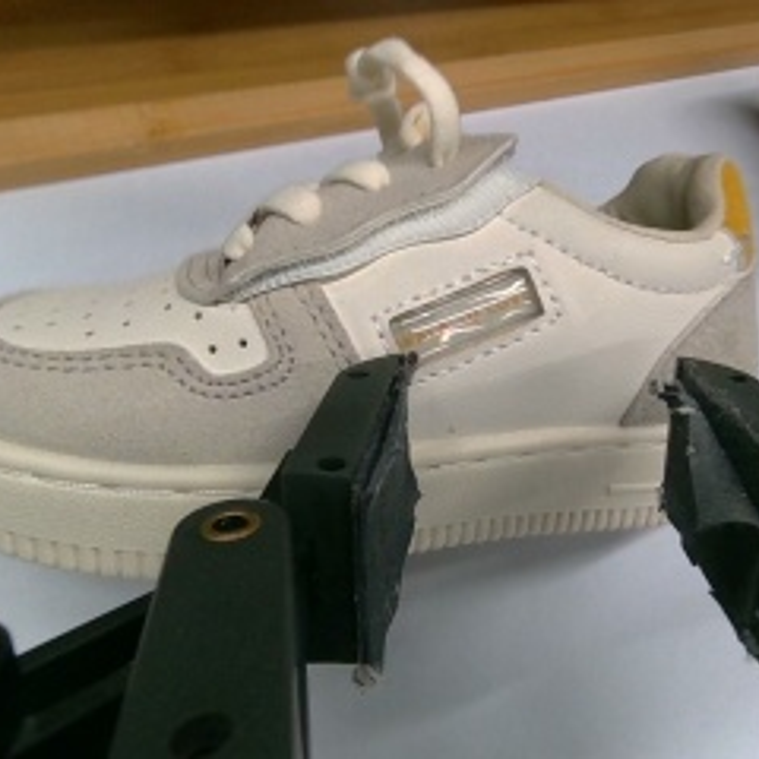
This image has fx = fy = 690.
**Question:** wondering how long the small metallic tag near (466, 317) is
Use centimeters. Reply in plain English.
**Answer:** The span of the small metallic tag near (466, 317) along its longest direction is 2.8 cm.

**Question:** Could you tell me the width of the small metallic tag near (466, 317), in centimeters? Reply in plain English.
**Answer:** The span of the small metallic tag near (466, 317) from edge to edge is 1.0 cm.

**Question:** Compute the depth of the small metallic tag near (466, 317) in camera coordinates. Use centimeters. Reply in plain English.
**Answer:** The range from the camera to the small metallic tag near (466, 317) is 12.4 cm.

